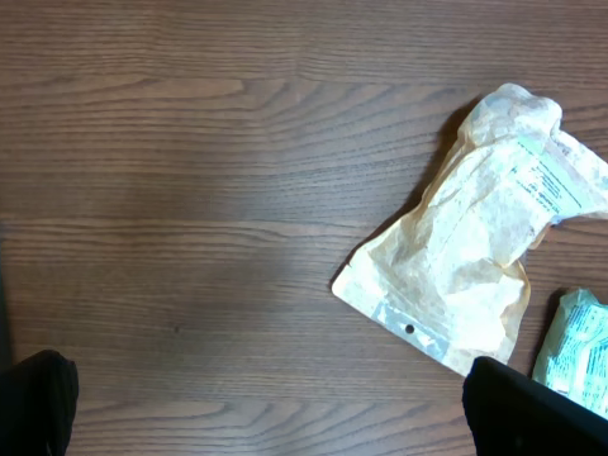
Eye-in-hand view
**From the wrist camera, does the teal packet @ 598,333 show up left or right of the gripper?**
right

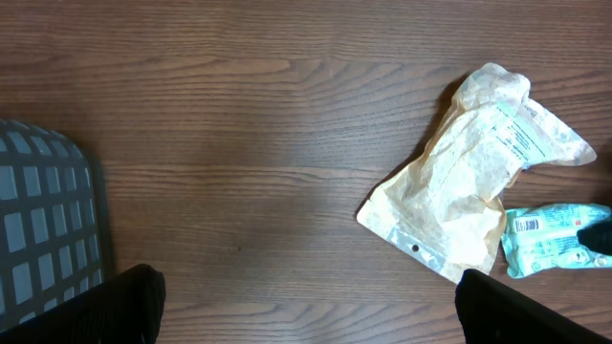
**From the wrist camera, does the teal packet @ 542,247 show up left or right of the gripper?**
right

